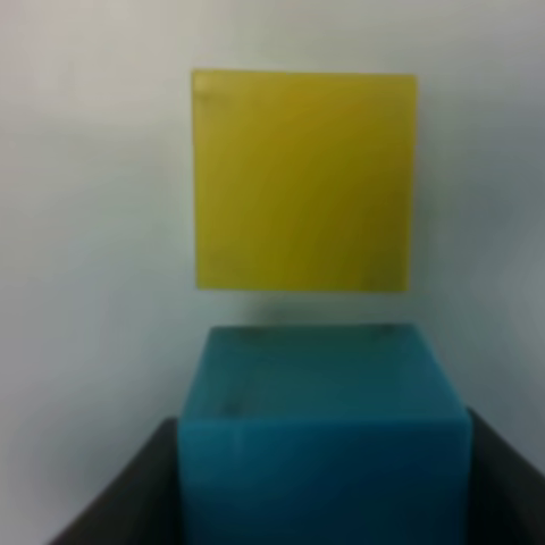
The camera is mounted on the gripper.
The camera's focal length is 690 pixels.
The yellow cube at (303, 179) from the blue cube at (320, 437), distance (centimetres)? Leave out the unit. 4.6
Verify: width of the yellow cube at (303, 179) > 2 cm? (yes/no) Yes
